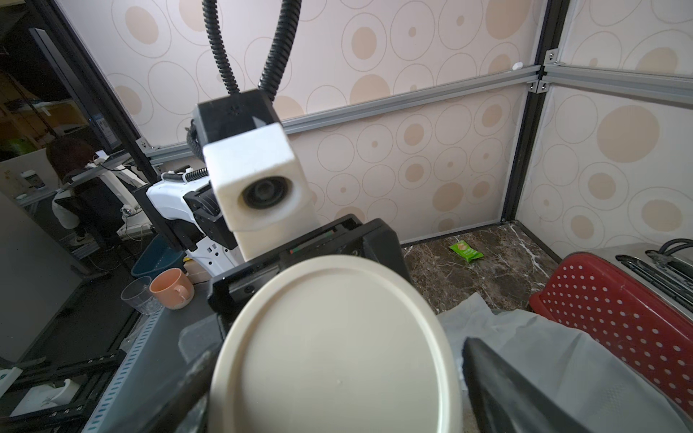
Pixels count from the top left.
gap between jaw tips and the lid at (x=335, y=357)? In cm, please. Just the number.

1.2

